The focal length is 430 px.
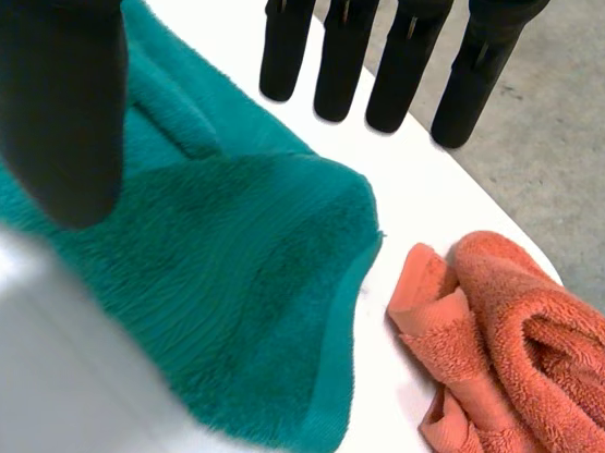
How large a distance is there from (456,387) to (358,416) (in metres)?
0.063

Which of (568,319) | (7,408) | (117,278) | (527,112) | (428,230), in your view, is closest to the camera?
(7,408)

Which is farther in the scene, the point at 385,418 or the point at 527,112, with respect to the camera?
the point at 527,112

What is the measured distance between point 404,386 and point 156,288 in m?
0.161

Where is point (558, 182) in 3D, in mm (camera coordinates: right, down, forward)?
(336, -59, 576)

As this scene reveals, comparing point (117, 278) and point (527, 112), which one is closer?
point (117, 278)

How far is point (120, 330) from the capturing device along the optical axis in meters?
0.165

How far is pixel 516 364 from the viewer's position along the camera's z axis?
0.748 ft

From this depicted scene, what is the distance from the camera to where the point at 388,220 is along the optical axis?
14.28 inches

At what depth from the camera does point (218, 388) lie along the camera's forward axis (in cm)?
17.1

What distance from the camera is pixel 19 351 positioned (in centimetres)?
14.3

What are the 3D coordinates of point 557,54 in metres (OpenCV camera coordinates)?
(0.303, -0.205, 0.514)

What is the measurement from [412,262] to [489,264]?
6.1cm

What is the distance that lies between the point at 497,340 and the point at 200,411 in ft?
0.516

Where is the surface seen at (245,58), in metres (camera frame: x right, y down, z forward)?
(-0.053, -0.157, 0.391)

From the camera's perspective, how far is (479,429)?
24.5 cm

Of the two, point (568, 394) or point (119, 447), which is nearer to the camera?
point (119, 447)

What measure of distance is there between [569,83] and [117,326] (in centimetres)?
57.2

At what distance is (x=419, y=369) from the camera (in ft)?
0.890

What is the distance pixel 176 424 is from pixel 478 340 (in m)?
0.167

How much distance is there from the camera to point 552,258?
62.1cm

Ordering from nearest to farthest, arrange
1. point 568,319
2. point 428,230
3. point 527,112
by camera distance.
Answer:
point 568,319
point 428,230
point 527,112

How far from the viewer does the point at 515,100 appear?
0.554 meters
